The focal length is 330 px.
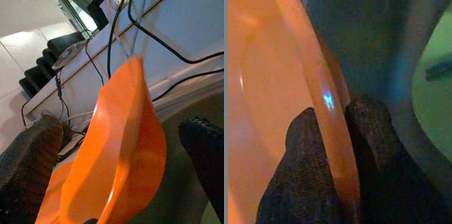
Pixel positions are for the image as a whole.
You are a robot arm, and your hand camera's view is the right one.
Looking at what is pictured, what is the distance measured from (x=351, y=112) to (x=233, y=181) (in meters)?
0.158

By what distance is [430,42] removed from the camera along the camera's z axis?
40.6cm

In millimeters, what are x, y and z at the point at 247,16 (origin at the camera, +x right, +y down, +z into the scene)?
(-50, -52, 170)

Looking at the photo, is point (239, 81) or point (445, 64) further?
point (445, 64)

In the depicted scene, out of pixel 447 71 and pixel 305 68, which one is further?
pixel 447 71

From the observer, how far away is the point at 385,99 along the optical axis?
440 millimetres

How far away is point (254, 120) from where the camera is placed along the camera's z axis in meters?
0.205

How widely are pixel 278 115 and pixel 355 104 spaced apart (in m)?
0.112

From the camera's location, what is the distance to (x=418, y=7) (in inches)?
17.03

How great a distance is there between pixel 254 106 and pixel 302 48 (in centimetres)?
14.3

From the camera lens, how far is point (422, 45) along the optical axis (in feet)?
1.393

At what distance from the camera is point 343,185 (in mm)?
67

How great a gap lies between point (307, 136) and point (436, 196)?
3.0 cm

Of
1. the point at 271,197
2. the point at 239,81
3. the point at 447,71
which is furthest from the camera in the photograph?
the point at 447,71

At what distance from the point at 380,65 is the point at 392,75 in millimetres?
22

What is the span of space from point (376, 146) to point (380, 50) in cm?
38.2

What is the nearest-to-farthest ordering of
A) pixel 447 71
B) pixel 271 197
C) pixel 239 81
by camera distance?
pixel 271 197 < pixel 239 81 < pixel 447 71

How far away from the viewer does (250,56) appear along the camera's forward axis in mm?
189

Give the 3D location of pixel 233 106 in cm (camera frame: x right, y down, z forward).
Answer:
(-7.1, -0.3, 20.9)

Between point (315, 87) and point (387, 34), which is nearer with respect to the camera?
point (315, 87)

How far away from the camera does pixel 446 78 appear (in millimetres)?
376

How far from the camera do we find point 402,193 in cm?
6.3

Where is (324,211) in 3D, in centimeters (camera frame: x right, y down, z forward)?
(-0.3, 1.9, 6.1)
